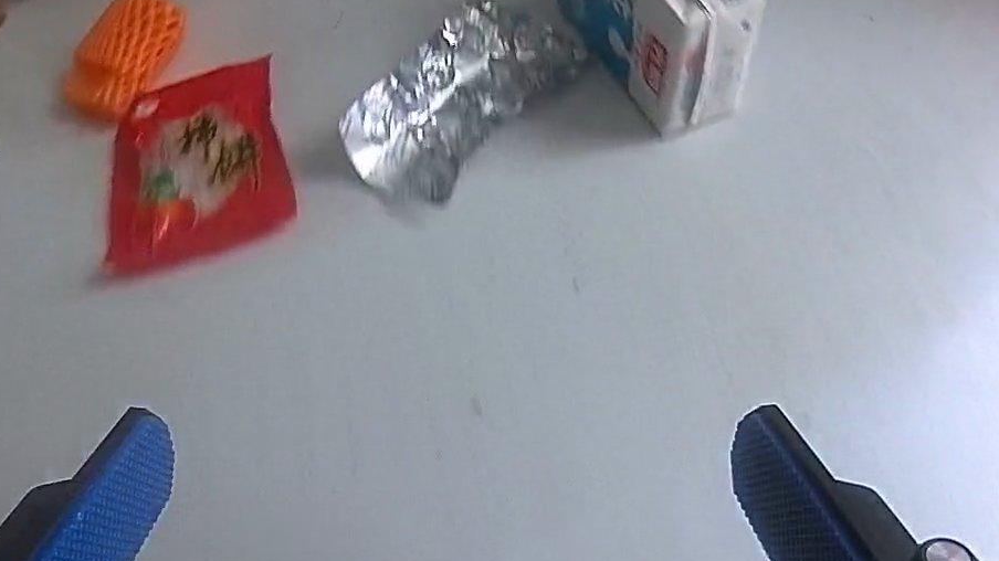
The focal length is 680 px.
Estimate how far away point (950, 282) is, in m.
0.219
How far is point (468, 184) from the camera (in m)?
0.277
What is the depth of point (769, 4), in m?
0.323
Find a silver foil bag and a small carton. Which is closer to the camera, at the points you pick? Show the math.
Silver foil bag: at (411, 131), depth ~ 29.3 cm
Small carton: at (670, 17), depth ~ 23.5 cm
Comparison: 23.5 < 29.3
Answer: small carton
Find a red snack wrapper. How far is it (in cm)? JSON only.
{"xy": [203, 181], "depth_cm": 29.0}
